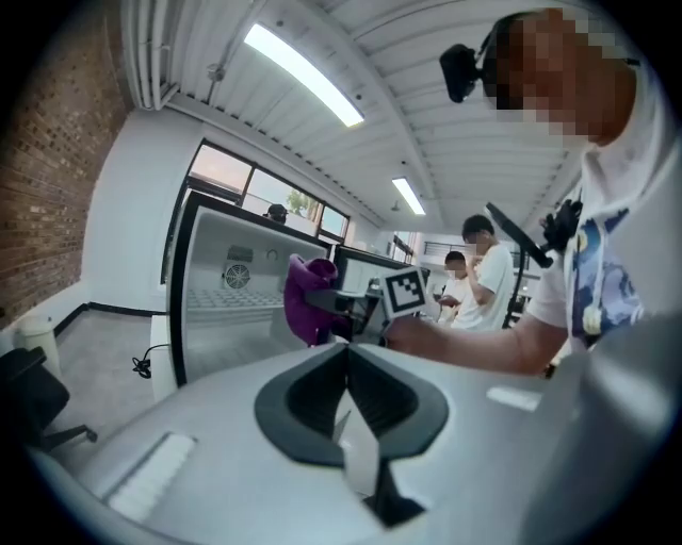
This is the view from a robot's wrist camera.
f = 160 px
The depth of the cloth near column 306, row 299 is 23.5 cm.
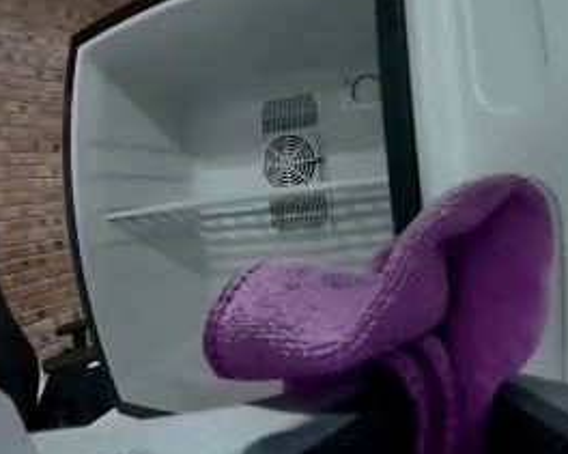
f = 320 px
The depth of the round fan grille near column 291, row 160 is 44.8 cm.
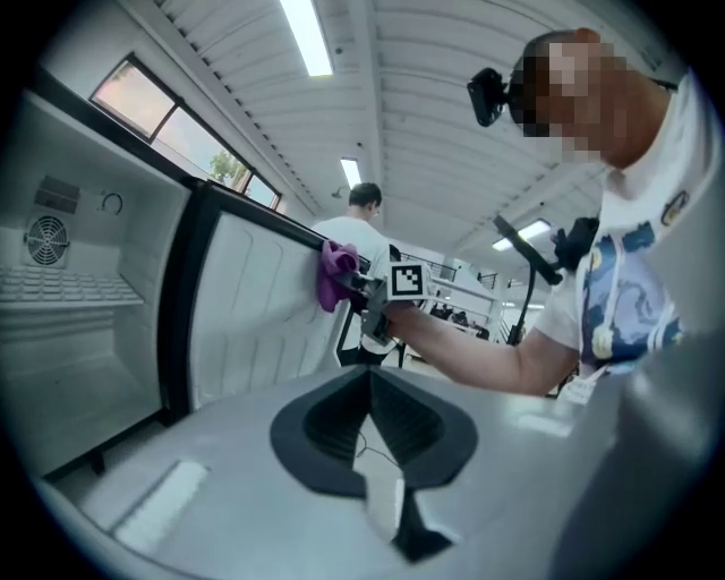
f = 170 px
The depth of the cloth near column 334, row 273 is 32.3 cm.
